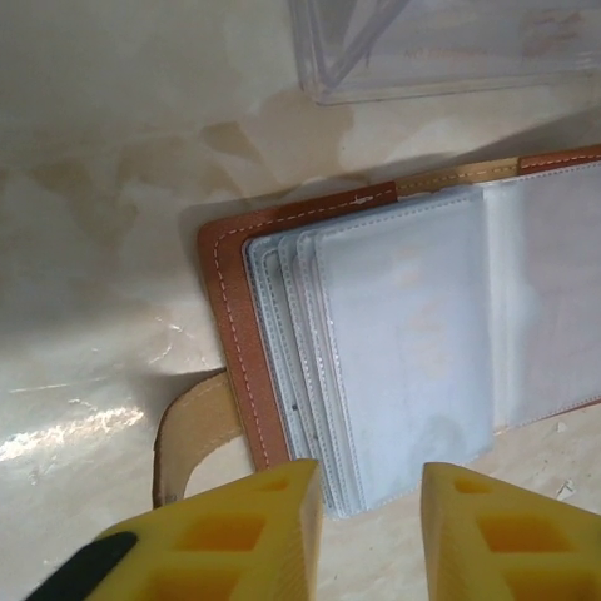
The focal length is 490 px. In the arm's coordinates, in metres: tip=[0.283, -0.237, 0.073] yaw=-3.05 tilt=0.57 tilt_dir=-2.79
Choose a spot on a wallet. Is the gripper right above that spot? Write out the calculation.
Wallet: at (406, 319)
Going straight down, the gripper lands at: (273, 378)
Gap right in the image ≈ 0.038 m
Gap up in the image ≈ 0.013 m
Image right, in the arm's axes = (cos(yaw), sin(yaw)) = (cos(-3.05), sin(-3.05)) = (-0.996, -0.091)
Image up, in the arm's axes = (-sin(yaw), cos(yaw)) = (0.091, -0.996)
Move = gap right × image right + gap up × image up = 0.038 × (-0.996, -0.091) + 0.013 × (0.091, -0.996) = (-0.037, -0.016) m
Goal = tip + move = (0.283, -0.237) + (-0.037, -0.016) = (0.246, -0.253) m
Length of the move = √((-0.037)² + (-0.016)²) = 0.040 m
Lined up (within 0.02 m)? 0.040 ≥ 0.02, so no
